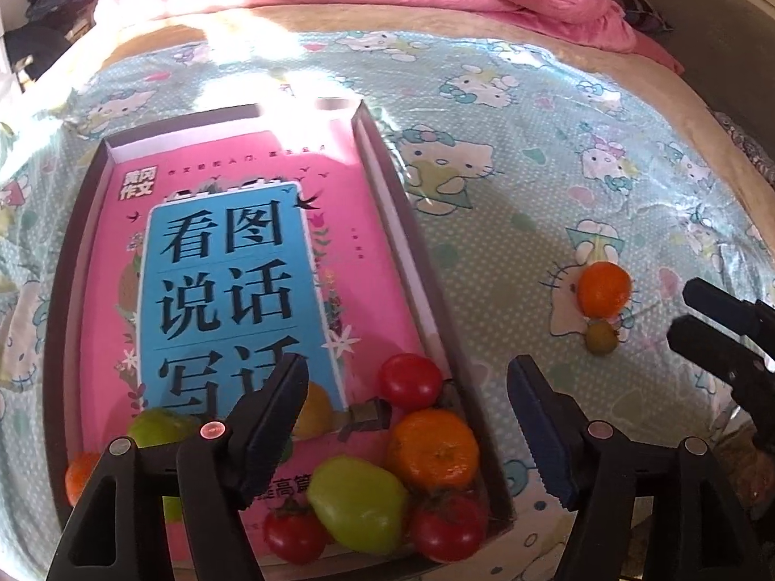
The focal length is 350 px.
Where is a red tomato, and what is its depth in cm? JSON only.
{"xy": [410, 382], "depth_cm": 15.1}
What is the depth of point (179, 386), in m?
0.142
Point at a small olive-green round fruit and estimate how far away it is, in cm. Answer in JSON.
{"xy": [602, 337], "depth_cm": 20.3}
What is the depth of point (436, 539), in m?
0.100
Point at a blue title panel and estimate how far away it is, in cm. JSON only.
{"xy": [230, 277], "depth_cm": 18.0}
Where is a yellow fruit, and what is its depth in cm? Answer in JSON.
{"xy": [313, 410], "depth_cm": 13.8}
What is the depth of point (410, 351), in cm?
18.2
